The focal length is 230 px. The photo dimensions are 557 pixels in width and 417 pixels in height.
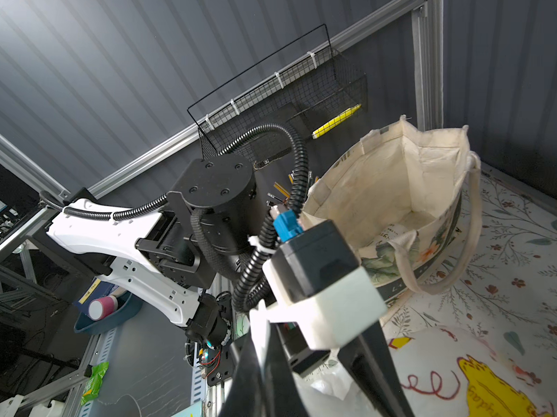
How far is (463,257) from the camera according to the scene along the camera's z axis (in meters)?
0.401

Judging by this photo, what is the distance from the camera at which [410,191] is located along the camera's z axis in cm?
53.1

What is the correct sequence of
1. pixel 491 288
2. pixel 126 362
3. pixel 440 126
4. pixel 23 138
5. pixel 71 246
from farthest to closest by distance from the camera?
pixel 440 126, pixel 126 362, pixel 23 138, pixel 491 288, pixel 71 246

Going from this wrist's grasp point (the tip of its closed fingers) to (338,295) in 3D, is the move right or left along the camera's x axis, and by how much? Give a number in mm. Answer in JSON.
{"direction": "right", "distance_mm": 30}

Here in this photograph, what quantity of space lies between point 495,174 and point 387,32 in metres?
0.412

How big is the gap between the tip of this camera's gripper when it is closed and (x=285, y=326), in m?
0.069

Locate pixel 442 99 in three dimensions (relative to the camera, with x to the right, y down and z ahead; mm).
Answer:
(452, -282, 670)

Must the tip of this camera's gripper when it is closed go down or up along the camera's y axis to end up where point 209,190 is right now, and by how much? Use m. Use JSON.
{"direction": "up", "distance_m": 0.061}

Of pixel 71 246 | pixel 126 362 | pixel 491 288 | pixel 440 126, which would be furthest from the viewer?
pixel 440 126

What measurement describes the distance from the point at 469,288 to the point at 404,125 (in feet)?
1.012

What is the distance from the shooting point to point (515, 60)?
0.464 m

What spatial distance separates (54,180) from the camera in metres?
0.586

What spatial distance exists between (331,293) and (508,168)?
728mm

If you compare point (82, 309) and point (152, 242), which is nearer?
point (152, 242)

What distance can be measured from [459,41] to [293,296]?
71.2 centimetres

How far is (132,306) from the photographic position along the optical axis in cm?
75.0

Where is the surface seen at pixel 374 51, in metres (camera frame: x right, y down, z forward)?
(0.238, -0.369, 0.593)

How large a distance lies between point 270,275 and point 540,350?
1.637ft

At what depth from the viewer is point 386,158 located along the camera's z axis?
1.607 feet

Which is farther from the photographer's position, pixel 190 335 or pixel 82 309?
pixel 82 309

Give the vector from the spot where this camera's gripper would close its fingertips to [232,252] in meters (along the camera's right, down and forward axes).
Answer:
(-0.032, -0.015, 0.098)

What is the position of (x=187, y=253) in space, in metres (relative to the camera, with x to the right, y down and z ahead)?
(-0.095, 0.044, 0.238)

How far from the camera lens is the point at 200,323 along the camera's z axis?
0.497 meters

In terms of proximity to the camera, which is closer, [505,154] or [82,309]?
[505,154]

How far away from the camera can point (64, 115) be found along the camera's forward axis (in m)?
0.514

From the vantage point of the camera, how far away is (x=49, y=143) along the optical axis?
21.13 inches
